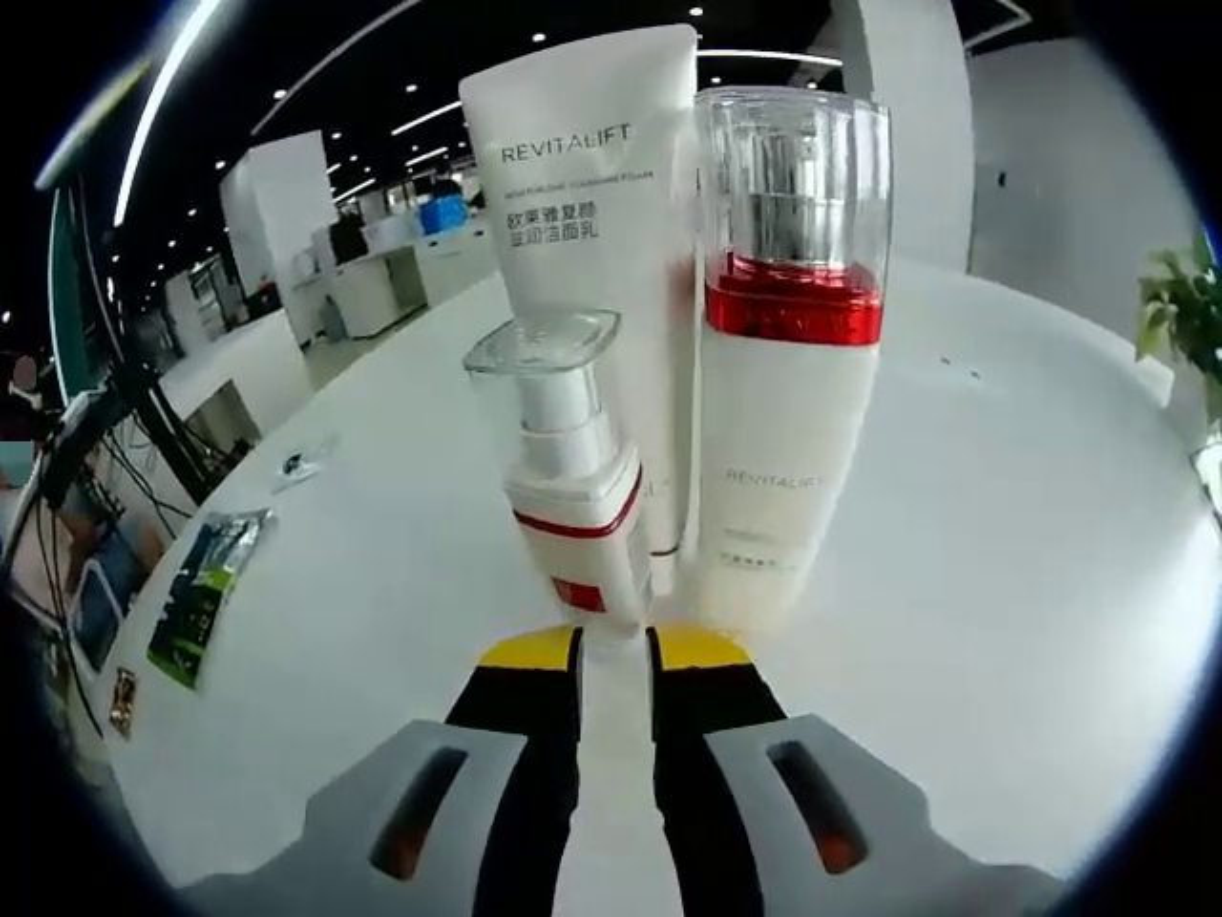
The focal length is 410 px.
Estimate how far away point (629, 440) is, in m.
0.096
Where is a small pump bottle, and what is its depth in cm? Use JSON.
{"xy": [573, 509], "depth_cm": 8.6}
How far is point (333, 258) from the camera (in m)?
2.621
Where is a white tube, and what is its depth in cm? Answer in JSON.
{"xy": [596, 230], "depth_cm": 7.9}
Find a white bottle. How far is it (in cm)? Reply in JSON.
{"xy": [787, 363], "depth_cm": 7.1}
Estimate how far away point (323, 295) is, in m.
2.986
